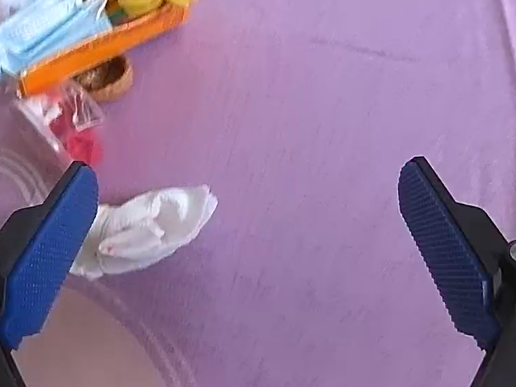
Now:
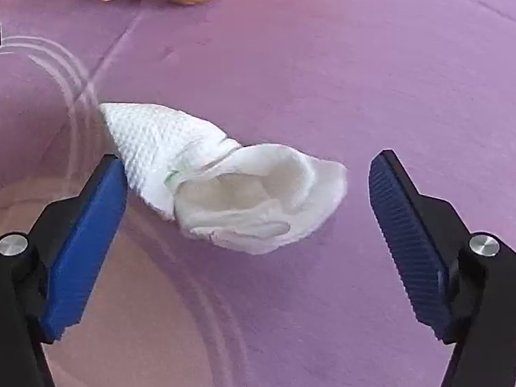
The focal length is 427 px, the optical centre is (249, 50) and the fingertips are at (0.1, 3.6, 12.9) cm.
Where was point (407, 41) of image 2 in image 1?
[286, 102]
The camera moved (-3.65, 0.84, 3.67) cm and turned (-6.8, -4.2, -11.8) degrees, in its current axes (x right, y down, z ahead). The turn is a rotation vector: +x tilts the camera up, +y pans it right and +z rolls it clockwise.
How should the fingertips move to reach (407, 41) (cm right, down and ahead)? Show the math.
Match in image 1: (286, 102)
Lens distortion: too large to triangulate
Estimated depth ≈ 17.2 cm
Right of the camera ≈ 6.7 cm
Down from the camera ≈ -0.4 cm
Offset = (right, down, depth) - fingertips = (6.7, -0.4, 17.2) - (0.1, 3.6, 12.9) = (6.6, -4.0, 4.3) cm
Between the fingers? no
